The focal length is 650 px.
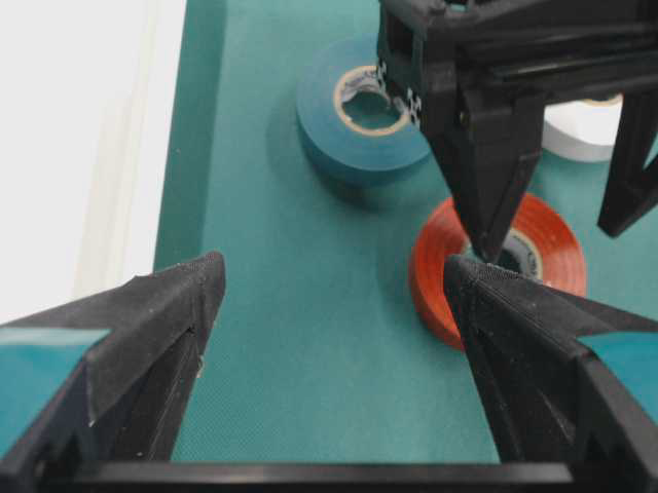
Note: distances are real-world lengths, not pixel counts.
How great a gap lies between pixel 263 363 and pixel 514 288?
0.161 m

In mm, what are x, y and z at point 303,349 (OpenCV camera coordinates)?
(-6, 45, 273)

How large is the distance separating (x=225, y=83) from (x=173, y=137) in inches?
1.47

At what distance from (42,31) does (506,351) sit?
0.280 m

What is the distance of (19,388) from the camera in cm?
9.1

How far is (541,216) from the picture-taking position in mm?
281

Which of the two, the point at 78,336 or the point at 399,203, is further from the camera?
the point at 399,203

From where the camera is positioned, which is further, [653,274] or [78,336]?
[653,274]

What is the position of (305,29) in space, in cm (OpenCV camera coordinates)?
(-0.6, -10.6, 32.6)

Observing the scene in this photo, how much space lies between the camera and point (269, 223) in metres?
0.290

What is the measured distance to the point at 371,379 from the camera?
0.272 metres

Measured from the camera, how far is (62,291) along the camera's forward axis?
270mm

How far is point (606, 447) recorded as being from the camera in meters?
0.085

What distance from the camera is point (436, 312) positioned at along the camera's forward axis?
26.4cm

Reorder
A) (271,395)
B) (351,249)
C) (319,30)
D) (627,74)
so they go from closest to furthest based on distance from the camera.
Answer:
(627,74)
(271,395)
(351,249)
(319,30)

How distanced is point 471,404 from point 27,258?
0.195 m

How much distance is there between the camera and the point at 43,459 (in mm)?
87

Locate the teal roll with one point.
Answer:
(360,112)
